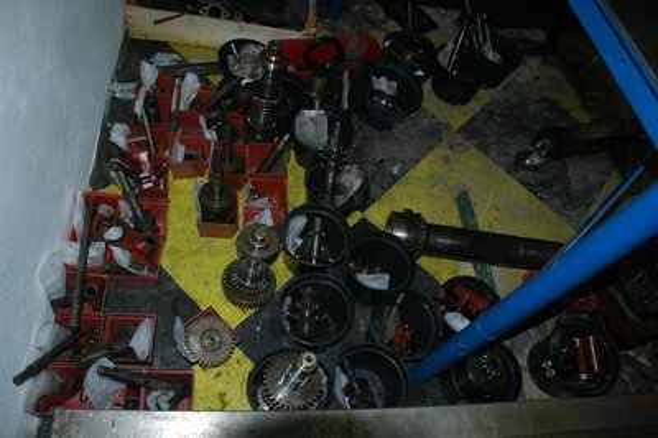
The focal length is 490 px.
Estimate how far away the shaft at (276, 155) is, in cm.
168.2
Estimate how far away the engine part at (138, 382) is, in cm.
182.5
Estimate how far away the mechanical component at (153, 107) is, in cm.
167.5
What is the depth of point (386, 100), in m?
1.847
